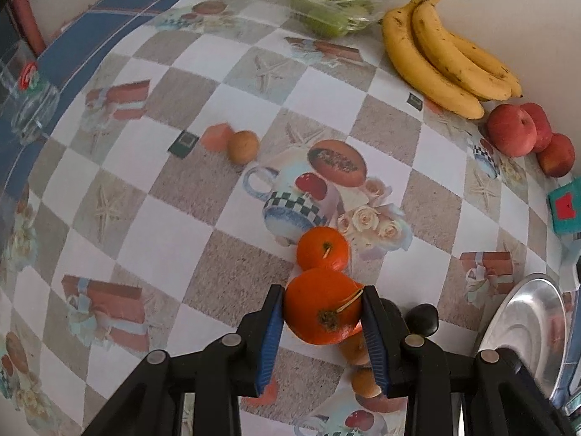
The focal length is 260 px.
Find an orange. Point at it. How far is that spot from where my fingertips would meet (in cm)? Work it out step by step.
Where the fingertips would meet: at (318, 290), depth: about 13.1 cm
Orange: at (323, 246), depth: about 16.9 cm
Ahead = object depth - fingertip depth = 16.9 - 13.1 = 3.8 cm
Right of the fingertips: about 0.3 cm
Down from the fingertips: about -2.0 cm
Distance = sqrt(ahead^2 + right^2 + down^2) = sqrt(3.8^2 + 0.3^2 + (-2.0)^2) = 4.3 cm
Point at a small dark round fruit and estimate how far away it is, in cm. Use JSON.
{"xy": [422, 317], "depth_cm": 18.3}
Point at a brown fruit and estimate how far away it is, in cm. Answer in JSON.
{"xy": [364, 385], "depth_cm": 16.1}
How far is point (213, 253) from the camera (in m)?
0.178
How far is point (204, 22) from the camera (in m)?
0.225
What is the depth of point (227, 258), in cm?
18.0
